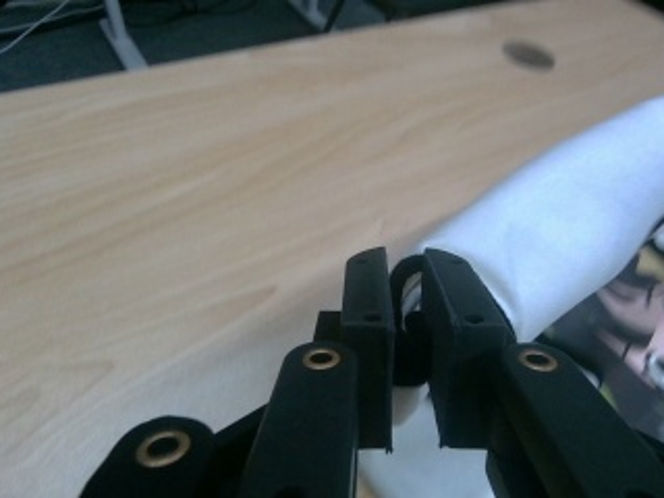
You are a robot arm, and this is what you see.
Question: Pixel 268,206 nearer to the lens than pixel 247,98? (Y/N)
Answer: Y.

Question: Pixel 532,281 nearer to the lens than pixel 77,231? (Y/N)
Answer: Y.

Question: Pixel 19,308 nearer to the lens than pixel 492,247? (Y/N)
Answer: N.

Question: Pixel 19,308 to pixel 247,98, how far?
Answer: 18 cm.

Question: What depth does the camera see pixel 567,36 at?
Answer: 43 cm.

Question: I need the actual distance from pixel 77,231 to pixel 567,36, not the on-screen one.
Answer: 46 cm.

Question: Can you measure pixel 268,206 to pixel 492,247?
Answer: 14 cm.

